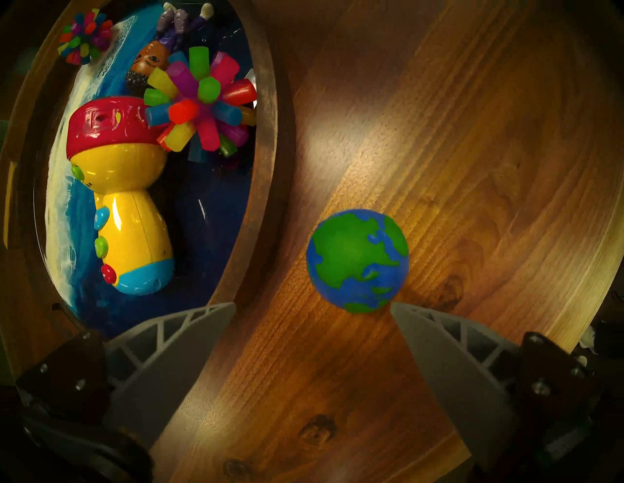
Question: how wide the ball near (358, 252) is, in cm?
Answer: Around 5.7cm, I'd say.

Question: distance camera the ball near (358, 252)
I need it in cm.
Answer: Estimated at 12.0cm.

